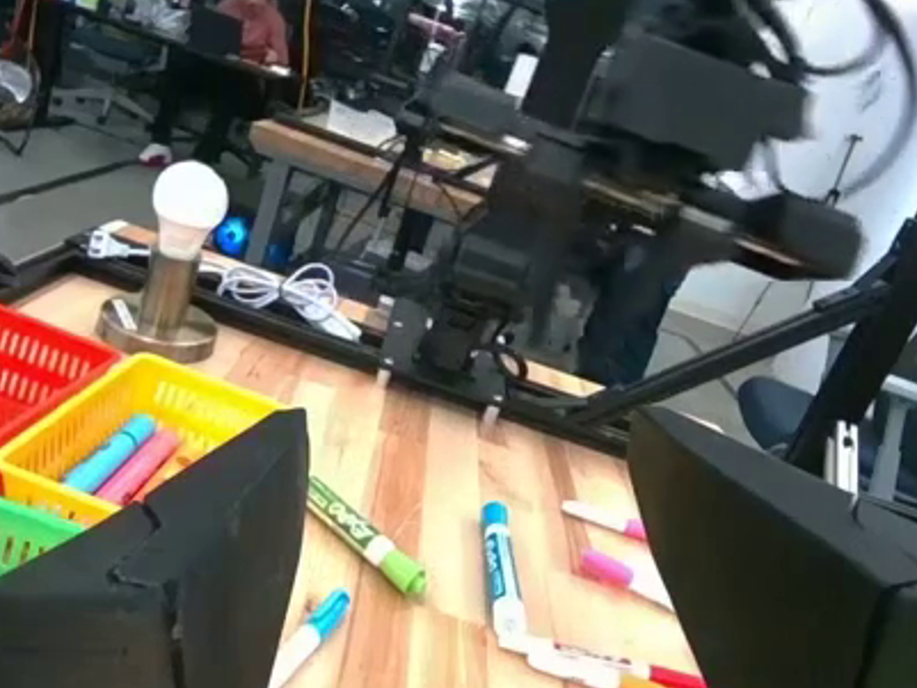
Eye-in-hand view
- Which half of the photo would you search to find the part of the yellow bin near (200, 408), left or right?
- Left
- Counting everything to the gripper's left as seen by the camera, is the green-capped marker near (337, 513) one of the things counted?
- Yes
